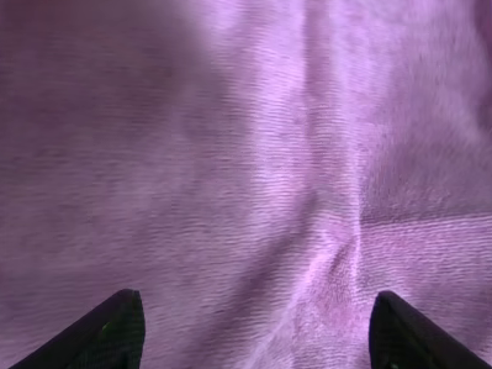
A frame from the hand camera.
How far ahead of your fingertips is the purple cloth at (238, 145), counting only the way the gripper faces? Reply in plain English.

That'd be 10.6 cm.

